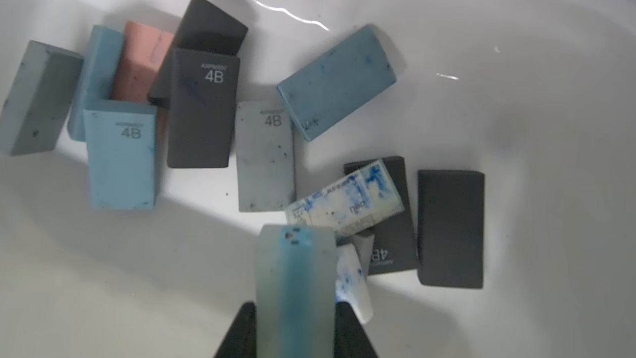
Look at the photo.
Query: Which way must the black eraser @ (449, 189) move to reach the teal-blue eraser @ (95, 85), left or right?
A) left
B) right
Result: A
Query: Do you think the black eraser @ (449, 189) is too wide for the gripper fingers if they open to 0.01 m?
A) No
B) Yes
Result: B
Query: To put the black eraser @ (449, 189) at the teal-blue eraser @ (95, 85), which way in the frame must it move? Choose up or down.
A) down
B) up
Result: B
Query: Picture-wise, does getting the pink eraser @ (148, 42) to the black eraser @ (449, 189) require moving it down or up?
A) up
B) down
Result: B
